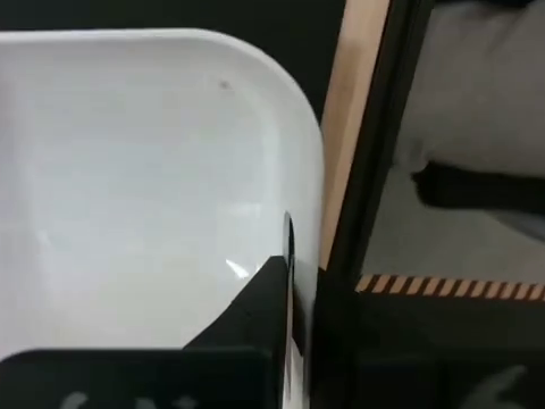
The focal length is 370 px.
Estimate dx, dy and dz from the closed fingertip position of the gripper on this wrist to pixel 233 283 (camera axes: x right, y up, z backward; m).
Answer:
(-0.025, -0.019, -0.071)

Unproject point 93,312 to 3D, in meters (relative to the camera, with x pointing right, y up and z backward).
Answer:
(-0.091, -0.055, -0.181)

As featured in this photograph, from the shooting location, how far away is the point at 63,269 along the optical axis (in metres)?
0.175

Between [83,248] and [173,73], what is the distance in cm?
9.4

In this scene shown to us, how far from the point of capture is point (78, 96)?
0.495 ft

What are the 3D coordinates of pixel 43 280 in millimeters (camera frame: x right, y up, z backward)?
(-113, -37, -175)

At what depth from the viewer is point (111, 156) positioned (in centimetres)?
16.2

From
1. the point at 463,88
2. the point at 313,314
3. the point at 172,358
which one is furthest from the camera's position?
the point at 463,88

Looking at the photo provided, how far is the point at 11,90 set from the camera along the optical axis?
0.146m

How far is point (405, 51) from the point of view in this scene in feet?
0.585

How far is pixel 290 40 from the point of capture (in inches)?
6.54

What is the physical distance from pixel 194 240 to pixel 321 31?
0.113 meters

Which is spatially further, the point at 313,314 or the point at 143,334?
the point at 143,334

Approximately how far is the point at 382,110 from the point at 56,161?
6.16 inches

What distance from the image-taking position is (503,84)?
0.354 meters

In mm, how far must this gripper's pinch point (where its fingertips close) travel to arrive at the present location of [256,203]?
67

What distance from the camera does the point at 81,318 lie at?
181mm

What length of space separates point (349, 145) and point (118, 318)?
5.74 inches

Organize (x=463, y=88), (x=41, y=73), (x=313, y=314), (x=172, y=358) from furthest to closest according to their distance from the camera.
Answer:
(x=463, y=88) → (x=41, y=73) → (x=313, y=314) → (x=172, y=358)

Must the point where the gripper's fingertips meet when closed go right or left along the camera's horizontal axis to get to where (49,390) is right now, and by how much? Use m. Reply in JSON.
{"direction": "left", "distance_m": 0.027}

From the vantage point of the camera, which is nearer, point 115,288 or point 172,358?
point 172,358

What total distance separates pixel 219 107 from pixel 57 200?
88 mm

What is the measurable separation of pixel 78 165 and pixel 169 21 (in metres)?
0.075

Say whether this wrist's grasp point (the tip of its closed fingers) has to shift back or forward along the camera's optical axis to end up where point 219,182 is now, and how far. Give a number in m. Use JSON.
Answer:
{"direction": "forward", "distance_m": 0.060}

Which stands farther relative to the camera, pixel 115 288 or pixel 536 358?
pixel 115 288

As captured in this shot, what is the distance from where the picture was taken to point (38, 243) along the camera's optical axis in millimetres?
171

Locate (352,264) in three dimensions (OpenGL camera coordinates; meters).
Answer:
(0.045, -0.034, -0.212)
